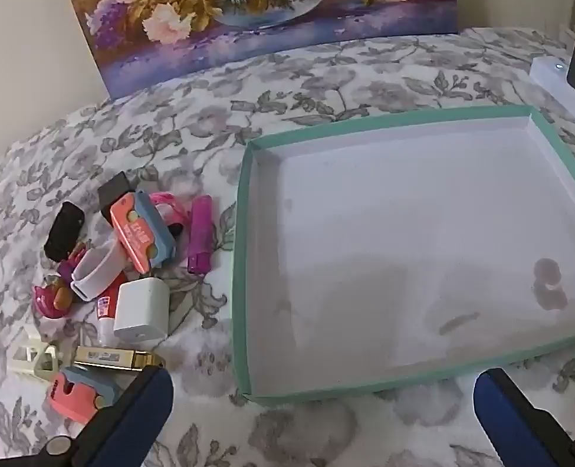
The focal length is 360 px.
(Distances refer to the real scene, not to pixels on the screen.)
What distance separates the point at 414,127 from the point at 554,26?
0.515 metres

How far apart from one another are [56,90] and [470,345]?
2.554 ft

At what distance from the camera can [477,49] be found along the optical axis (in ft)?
1.403

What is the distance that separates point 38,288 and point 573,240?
471 mm

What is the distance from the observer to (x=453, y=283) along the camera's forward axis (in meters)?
0.234

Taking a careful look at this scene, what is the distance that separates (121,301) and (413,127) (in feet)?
0.982

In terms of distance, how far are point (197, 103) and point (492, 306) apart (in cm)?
42.9

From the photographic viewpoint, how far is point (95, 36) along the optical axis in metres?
0.484

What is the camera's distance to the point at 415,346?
21.5cm

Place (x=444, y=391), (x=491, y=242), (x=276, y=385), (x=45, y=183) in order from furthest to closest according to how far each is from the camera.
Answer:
(x=45, y=183) > (x=491, y=242) > (x=276, y=385) > (x=444, y=391)

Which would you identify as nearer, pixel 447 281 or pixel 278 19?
pixel 447 281

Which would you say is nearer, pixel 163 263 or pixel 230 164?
pixel 163 263

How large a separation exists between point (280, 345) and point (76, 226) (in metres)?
0.283

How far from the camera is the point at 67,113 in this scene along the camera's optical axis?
61.0 cm

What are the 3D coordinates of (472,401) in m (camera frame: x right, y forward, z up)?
(0.113, 0.185, -0.103)

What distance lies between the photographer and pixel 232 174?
14.09 inches

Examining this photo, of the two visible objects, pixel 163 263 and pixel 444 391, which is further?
pixel 163 263

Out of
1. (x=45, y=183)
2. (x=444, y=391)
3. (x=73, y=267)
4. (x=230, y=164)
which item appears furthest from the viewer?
(x=45, y=183)

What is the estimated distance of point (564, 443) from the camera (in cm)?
5.3

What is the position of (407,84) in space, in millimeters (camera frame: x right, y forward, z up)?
(138, 391, 180)

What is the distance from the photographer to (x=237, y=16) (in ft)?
1.562

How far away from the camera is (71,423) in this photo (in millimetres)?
233

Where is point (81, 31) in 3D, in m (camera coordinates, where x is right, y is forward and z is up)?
(-0.379, 0.504, 0.369)
